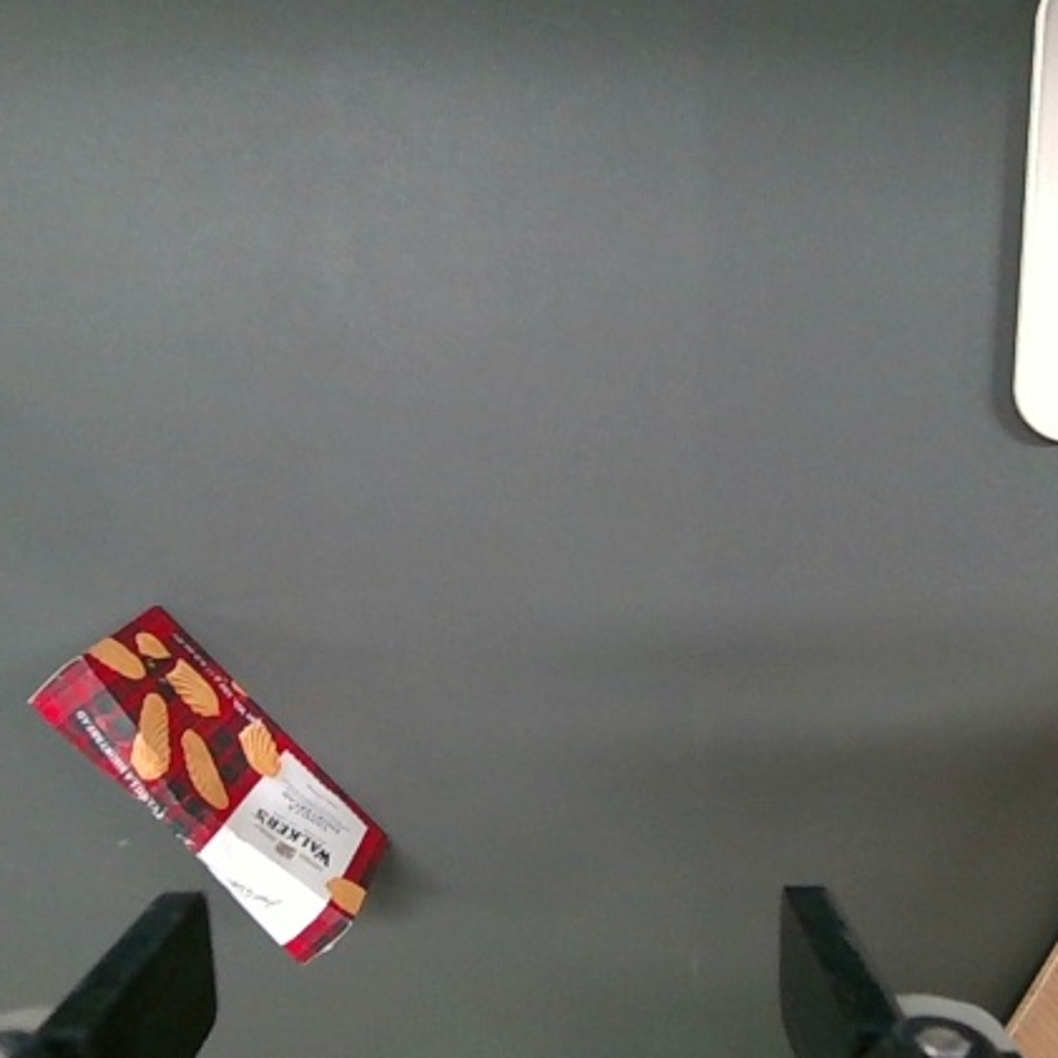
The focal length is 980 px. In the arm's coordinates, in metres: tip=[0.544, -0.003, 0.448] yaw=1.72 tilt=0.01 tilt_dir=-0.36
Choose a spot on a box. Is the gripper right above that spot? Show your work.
Box: pixel (147, 704)
Where the gripper would land: (541, 542)
Offset right in the image ≈ -0.222 m
Offset up in the image ≈ -0.080 m
Image right, in the arm's axes = (cos(yaw), sin(yaw)) = (cos(1.72), sin(1.72)) = (-0.149, 0.989)
Image up, in the arm's axes = (-sin(yaw), cos(yaw)) = (-0.989, -0.149)
Move = offset right · image right + offset up · image up = -0.222 · (-0.149, 0.989) + (-0.080) · (-0.989, -0.149) = (0.112, -0.208) m
Target = tip + move = (0.544, -0.003) + (0.112, -0.208) = (0.656, -0.211) m
Distance to move = √(0.112² + (-0.208)²) = 0.236 m
Lined up (within 0.02 m)? 0.236 ≥ 0.02, so no
